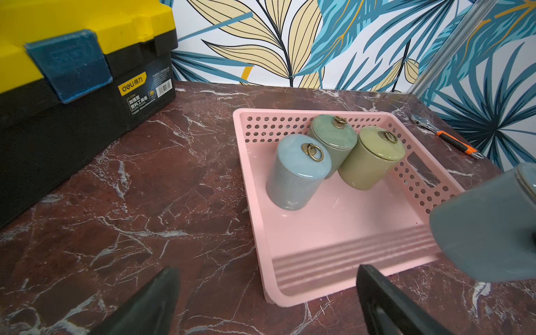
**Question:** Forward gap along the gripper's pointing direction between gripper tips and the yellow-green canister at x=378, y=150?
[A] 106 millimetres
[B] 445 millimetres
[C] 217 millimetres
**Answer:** [C] 217 millimetres

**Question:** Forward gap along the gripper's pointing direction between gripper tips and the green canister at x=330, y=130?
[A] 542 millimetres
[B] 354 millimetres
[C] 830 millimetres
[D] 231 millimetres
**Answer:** [D] 231 millimetres

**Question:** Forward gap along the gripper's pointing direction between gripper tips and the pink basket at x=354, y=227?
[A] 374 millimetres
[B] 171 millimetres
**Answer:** [B] 171 millimetres

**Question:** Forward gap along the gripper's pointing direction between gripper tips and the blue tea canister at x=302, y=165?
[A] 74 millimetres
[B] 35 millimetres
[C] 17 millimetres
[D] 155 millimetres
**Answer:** [D] 155 millimetres

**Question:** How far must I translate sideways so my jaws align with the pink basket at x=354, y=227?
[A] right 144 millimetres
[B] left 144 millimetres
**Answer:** [A] right 144 millimetres

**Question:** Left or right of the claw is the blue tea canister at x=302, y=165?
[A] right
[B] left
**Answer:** [A] right

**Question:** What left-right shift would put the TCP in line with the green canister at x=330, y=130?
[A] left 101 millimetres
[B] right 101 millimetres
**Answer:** [B] right 101 millimetres

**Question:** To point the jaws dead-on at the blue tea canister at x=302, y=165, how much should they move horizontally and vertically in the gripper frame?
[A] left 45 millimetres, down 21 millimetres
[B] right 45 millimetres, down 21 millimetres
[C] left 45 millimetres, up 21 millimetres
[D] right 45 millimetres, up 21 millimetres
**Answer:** [B] right 45 millimetres, down 21 millimetres

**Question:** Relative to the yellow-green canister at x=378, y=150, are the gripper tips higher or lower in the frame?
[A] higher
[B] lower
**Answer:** [B] lower

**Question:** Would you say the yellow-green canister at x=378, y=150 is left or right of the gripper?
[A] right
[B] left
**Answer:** [A] right

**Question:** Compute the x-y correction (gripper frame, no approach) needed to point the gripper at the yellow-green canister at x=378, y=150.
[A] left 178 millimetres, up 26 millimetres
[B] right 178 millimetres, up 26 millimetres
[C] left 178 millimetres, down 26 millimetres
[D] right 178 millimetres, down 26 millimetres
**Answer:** [D] right 178 millimetres, down 26 millimetres

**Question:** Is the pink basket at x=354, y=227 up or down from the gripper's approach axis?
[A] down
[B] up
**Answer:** [A] down

